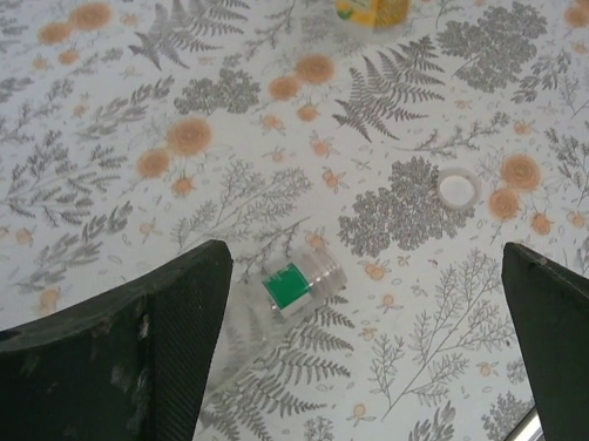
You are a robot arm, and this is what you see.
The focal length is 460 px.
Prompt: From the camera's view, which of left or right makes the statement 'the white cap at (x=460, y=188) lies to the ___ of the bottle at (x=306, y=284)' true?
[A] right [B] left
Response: A

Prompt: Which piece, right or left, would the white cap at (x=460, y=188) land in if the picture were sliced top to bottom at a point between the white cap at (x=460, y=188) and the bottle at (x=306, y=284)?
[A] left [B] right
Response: B

